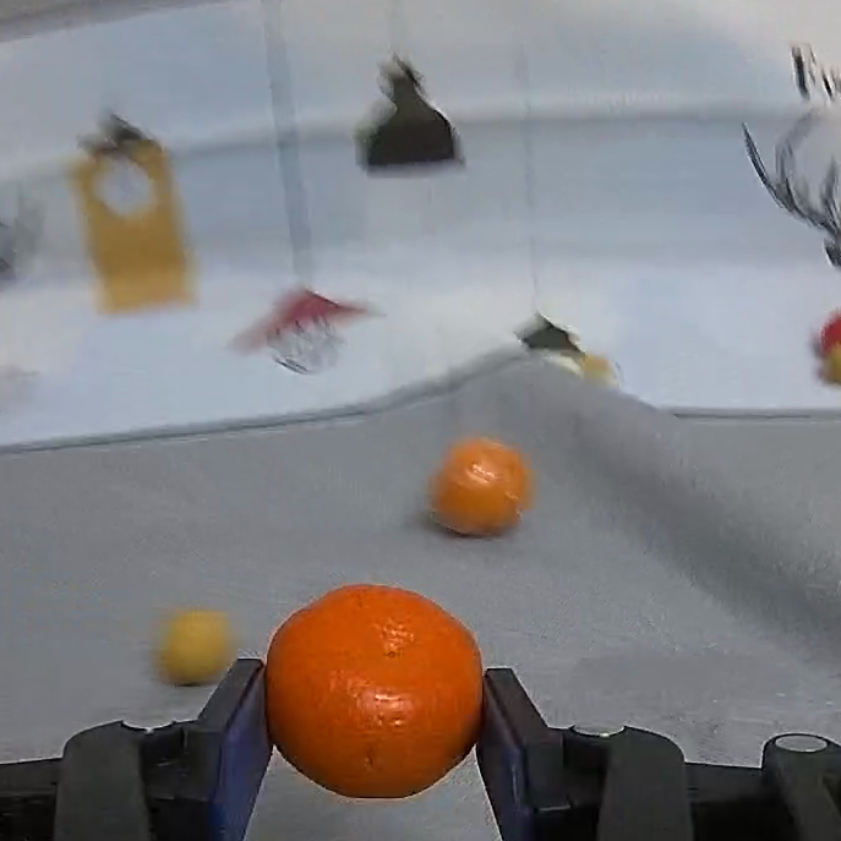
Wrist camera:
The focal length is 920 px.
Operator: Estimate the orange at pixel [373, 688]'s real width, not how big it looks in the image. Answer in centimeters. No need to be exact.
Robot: Probably around 3 centimeters.
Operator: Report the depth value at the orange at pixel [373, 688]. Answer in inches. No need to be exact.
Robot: 5 inches from the camera.
